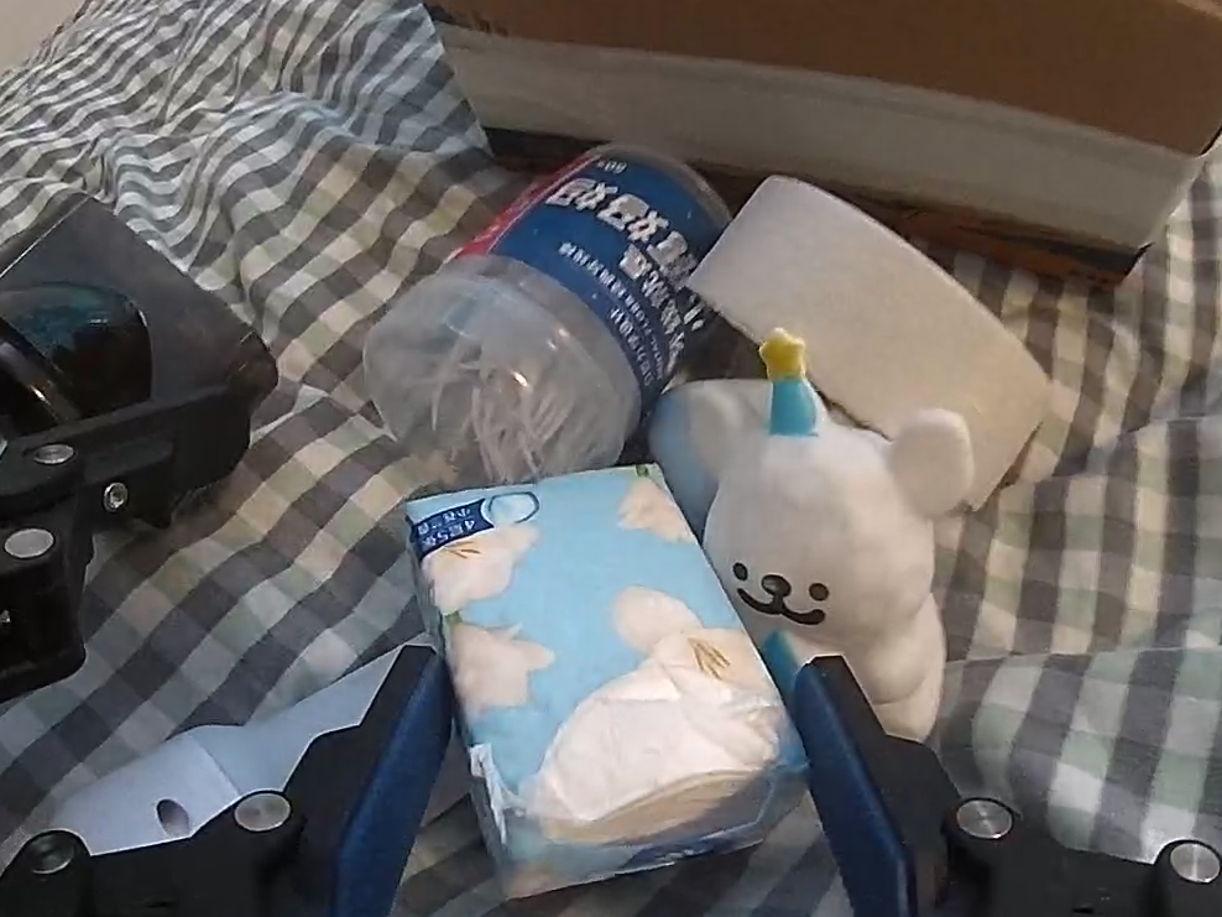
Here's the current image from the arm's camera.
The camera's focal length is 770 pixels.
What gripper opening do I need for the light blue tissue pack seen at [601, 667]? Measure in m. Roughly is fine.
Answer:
Probably around 0.05 m.
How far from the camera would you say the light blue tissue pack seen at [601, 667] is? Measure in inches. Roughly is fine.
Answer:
About 4 in.
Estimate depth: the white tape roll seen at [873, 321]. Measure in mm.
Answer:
Roughly 127 mm from the viewpoint.
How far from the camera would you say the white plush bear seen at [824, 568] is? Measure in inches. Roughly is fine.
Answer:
I'd estimate 5 in.
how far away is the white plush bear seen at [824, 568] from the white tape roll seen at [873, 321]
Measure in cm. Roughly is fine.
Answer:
roughly 4 cm
